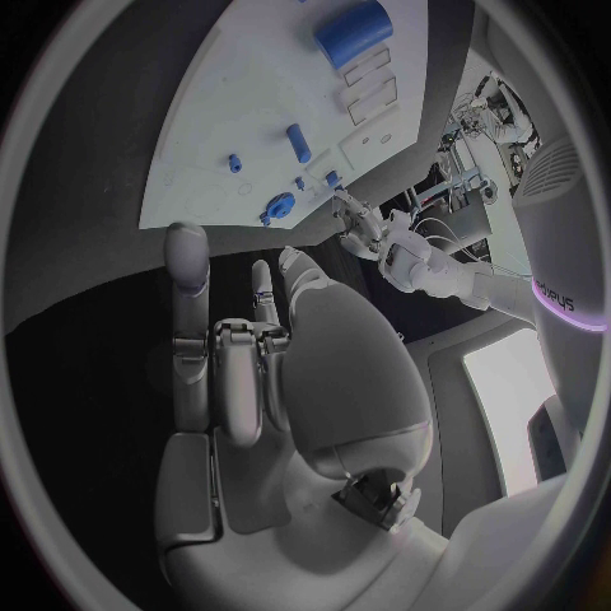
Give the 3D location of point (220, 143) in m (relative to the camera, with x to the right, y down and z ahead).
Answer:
(-0.081, -0.132, 0.133)

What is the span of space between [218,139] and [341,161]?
0.759ft

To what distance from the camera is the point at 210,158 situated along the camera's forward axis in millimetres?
143

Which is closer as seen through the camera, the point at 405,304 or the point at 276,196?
the point at 276,196

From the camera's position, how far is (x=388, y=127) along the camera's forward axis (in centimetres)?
20.7

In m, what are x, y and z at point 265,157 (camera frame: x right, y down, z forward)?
(-0.045, -0.152, 0.186)

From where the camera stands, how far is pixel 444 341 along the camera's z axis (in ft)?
6.354

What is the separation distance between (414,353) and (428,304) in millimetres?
707

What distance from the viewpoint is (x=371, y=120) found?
0.630ft

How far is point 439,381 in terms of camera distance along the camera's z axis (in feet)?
4.986

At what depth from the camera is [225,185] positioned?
208 mm

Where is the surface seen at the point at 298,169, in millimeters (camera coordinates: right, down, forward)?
(-4, -184, 257)

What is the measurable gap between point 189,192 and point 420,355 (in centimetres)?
265.4

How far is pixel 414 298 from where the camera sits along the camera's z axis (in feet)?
7.884

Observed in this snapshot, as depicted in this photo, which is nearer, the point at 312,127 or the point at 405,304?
the point at 312,127

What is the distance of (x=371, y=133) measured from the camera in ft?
0.696

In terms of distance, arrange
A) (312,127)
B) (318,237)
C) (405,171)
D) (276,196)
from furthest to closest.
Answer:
1. (318,237)
2. (405,171)
3. (276,196)
4. (312,127)

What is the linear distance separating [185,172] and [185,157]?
34 millimetres

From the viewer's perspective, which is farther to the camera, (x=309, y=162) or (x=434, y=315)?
(x=434, y=315)

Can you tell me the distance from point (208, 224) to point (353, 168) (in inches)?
12.06

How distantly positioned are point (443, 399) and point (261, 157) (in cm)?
214.1

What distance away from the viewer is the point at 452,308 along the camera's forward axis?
206.3 centimetres

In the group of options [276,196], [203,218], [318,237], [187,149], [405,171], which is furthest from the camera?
[318,237]
